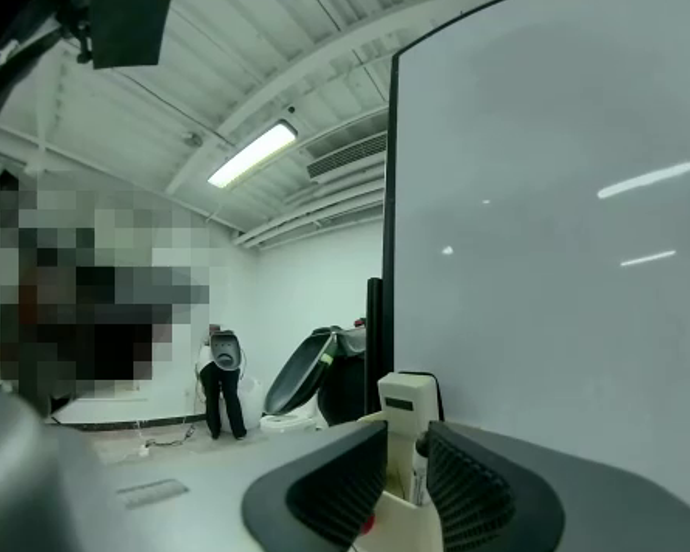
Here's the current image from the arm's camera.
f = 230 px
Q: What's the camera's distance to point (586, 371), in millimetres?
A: Approximately 113 millimetres.
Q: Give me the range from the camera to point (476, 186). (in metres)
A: Roughly 0.234 metres.
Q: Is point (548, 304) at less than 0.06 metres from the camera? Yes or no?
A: no
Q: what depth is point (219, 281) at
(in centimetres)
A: That's 369.0 centimetres.
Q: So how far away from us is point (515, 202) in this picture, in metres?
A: Around 0.195 metres.
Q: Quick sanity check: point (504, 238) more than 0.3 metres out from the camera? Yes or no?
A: no
